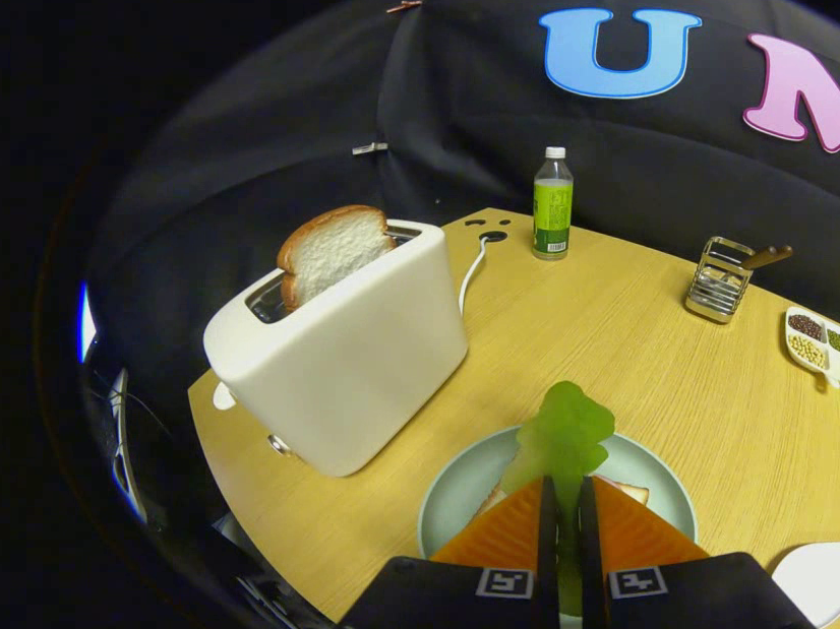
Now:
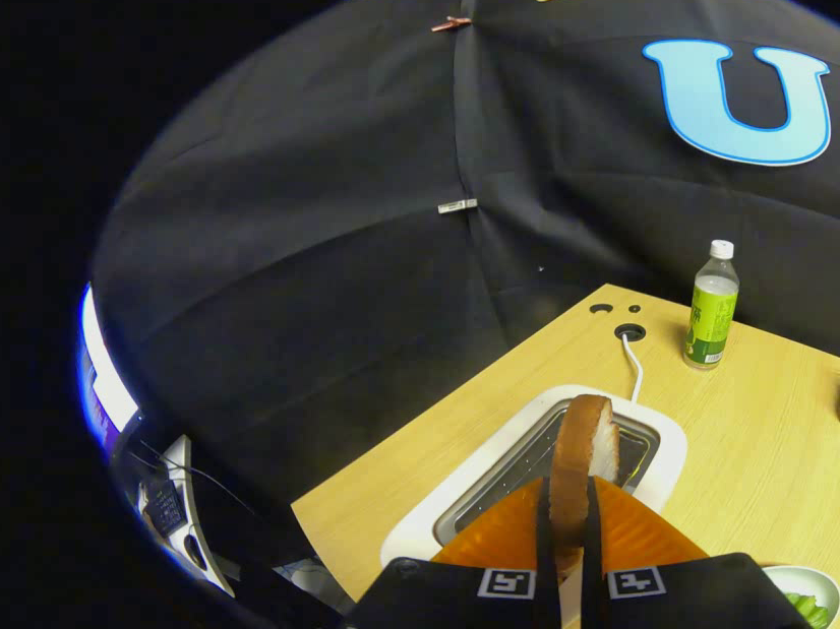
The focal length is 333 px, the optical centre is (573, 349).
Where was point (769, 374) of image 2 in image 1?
[613, 268]
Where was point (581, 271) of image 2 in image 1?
[471, 201]
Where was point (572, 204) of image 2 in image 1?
[464, 143]
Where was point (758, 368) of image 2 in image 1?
[605, 263]
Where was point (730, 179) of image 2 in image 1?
[592, 112]
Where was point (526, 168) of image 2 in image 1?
[431, 115]
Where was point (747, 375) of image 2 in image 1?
[593, 267]
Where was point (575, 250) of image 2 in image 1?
[465, 182]
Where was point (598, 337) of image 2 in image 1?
[464, 241]
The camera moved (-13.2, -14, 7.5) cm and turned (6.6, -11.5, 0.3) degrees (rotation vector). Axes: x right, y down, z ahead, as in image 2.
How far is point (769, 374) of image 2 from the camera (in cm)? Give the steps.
Match in image 1: (613, 268)
Lens distortion: too large to triangulate
Depth ≈ 45.8 cm
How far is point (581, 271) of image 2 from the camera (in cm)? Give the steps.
Match in image 1: (471, 201)
Lens distortion: too large to triangulate
Depth ≈ 79.9 cm
